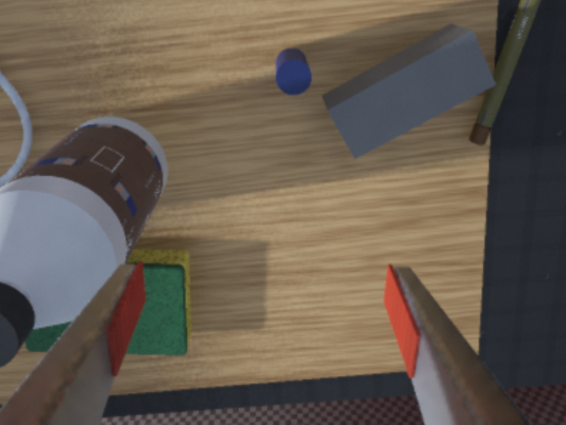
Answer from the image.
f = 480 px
Q1. Does the cylinder lie on the left-hand or right-hand side of the gripper? Tell me briefly.
A1. Should be right.

Q2. Does the bottle lie on the left-hand or right-hand side of the gripper? Tell me briefly.
A2. Should be left.

Q3. Does the pen lie on the left-hand or right-hand side of the gripper? Tell me briefly.
A3. Should be right.

Q4. Does the block near 409,89 lie on the left-hand or right-hand side of the gripper? Tell me briefly.
A4. Should be right.

Q5. Does pixel 288,344 lie on the left-hand or right-hand side of the gripper? Tell me briefly.
A5. Should be right.

Q6. Distance of the cylinder from the lens? (in mm) Tell me briefly.
A6. Somewhere near 255 millimetres.

Q7. Along the approach axis, how far is the bottle ahead of the jaws? (in mm) Tell me briefly.
A7. 72 millimetres forward.

